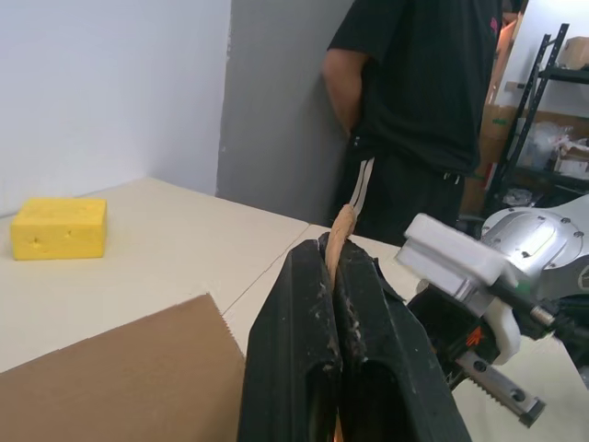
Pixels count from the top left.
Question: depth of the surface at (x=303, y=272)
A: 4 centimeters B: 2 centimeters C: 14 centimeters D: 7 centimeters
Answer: D

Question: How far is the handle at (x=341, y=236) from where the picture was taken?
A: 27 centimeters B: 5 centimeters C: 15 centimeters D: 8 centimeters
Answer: D

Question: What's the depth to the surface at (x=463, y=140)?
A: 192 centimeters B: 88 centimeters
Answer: B

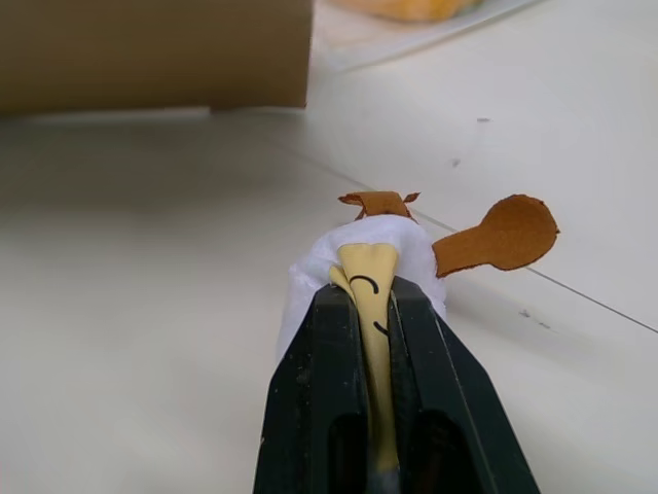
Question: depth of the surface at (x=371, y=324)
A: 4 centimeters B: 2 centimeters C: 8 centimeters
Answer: C

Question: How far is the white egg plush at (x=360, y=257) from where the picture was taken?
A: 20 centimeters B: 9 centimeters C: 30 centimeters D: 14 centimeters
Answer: B

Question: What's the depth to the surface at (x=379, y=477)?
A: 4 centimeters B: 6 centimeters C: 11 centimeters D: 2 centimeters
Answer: B

